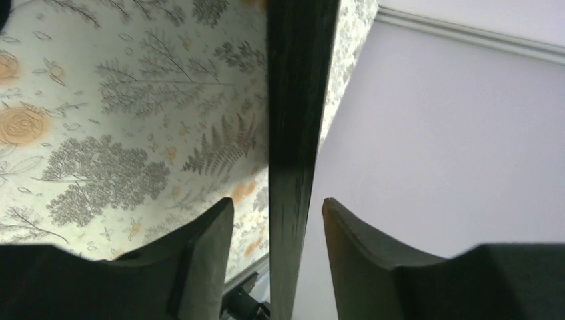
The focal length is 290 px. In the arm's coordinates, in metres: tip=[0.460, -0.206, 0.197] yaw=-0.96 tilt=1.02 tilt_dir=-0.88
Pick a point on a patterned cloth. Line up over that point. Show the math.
Patterned cloth: pixel (134, 75)
Where the gripper would land: (78, 96)
Offset right in the image ≈ 0.047 m
Offset up in the image ≈ -0.004 m
Image right, in the arm's axes = (cos(yaw), sin(yaw)) = (cos(-0.96), sin(-0.96)) = (0.574, -0.819)
Image up, in the arm's axes = (-sin(yaw), cos(yaw)) = (0.819, 0.574)
Move = offset right * image right + offset up * image up = 0.047 * (0.574, -0.819) + (-0.004) * (0.819, 0.574) = (0.024, -0.041) m
Target = tip + move = (0.460, -0.206) + (0.024, -0.041) = (0.484, -0.247) m
Distance to move = sqrt(0.024^2 + (-0.041)^2) = 0.048 m
Already lined up (within 0.02 m)? 0.048 >= 0.02, so no
